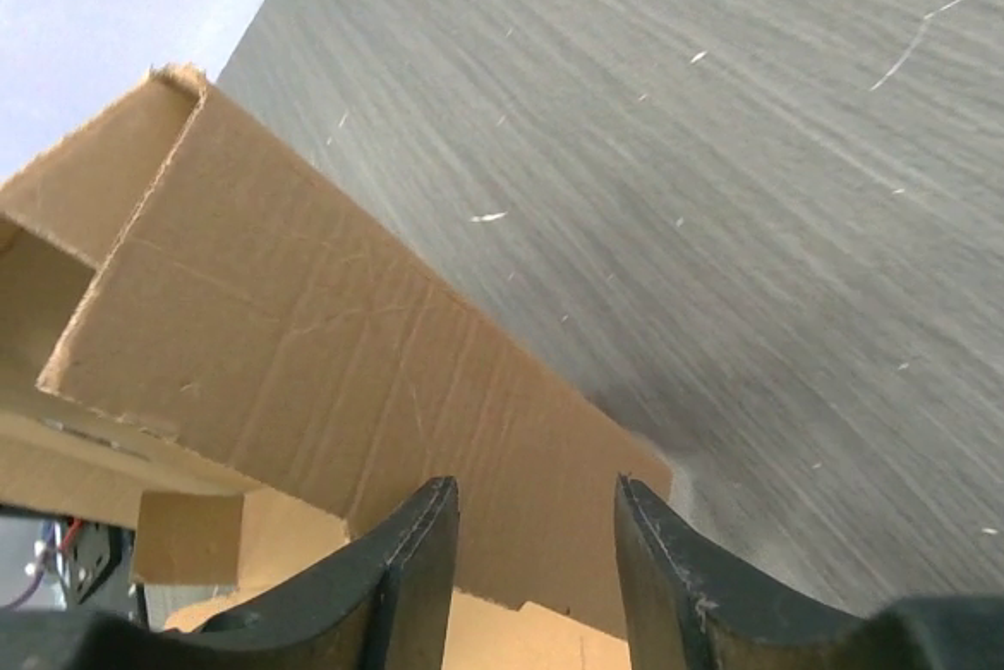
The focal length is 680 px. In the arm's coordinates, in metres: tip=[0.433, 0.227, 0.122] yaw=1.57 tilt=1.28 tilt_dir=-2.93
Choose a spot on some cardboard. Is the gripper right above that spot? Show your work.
Cardboard: pixel (218, 330)
Where the gripper would land: (708, 543)
Gap right in the picture ~ -0.022 m
Gap up in the picture ~ 0.019 m
Picture right, in the arm's axes = (cos(yaw), sin(yaw)) = (cos(1.57), sin(1.57)) = (0.001, 1.000)
Picture up, in the arm's axes = (-sin(yaw), cos(yaw)) = (-1.000, 0.001)
Move = gap right * picture right + gap up * picture up = -0.022 * (0.001, 1.000) + 0.019 * (-1.000, 0.001) = (-0.019, -0.022) m
Goal = tip + move = (0.433, 0.227) + (-0.019, -0.022) = (0.414, 0.205) m
Length of the move = sqrt((-0.019)**2 + (-0.022)**2) = 0.029 m
Lined up (within 0.02 m)? 0.029 >= 0.02, so no
